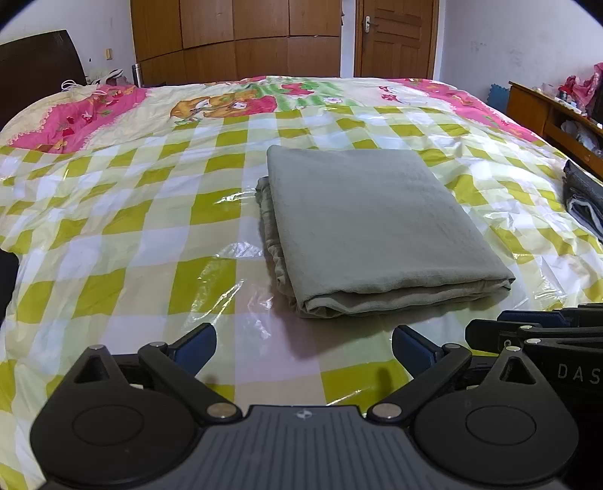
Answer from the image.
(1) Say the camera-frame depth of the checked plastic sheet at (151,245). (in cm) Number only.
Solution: 25.8
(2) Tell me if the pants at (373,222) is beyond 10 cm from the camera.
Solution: Yes.
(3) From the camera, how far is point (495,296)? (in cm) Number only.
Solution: 21.0
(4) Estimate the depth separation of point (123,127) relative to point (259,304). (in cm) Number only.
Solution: 39.8
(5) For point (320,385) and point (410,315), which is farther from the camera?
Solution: point (410,315)
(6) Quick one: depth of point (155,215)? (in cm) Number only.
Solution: 29.1
